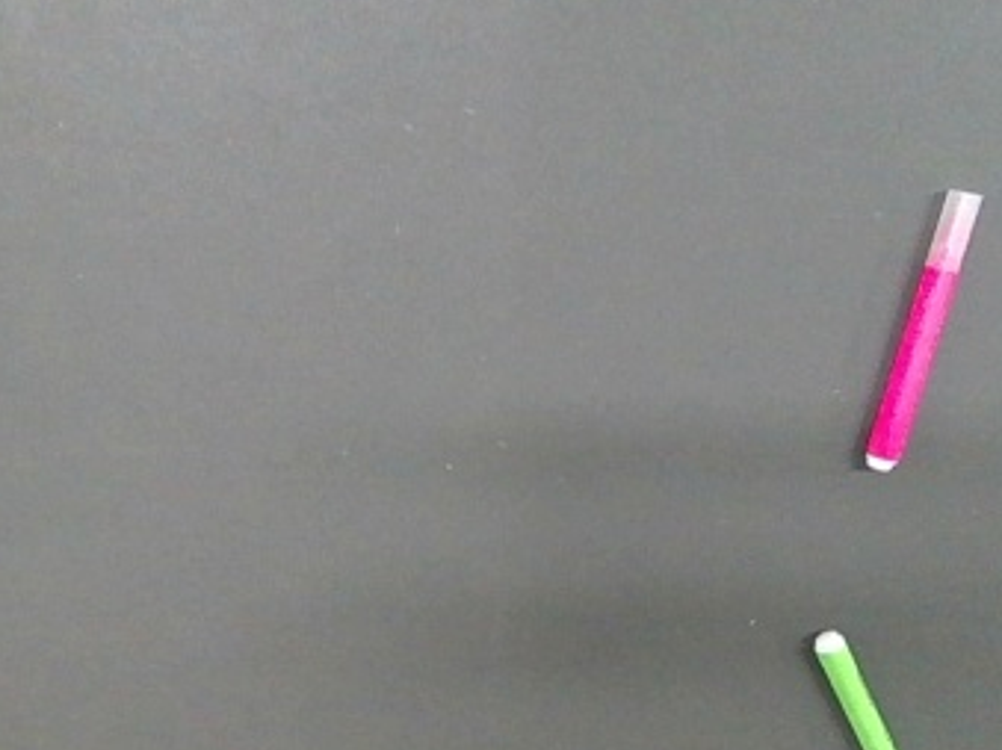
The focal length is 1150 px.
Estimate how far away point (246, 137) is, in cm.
50.3
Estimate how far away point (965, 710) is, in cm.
60.0
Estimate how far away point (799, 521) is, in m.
0.565
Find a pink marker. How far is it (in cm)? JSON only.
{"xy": [926, 323], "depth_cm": 52.6}
